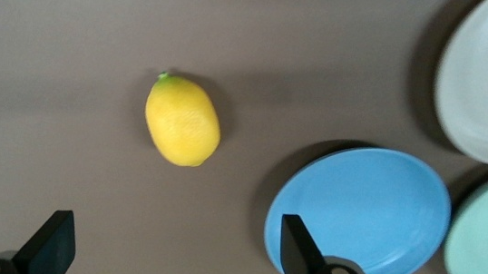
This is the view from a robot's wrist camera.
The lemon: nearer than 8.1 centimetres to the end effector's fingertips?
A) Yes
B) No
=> B
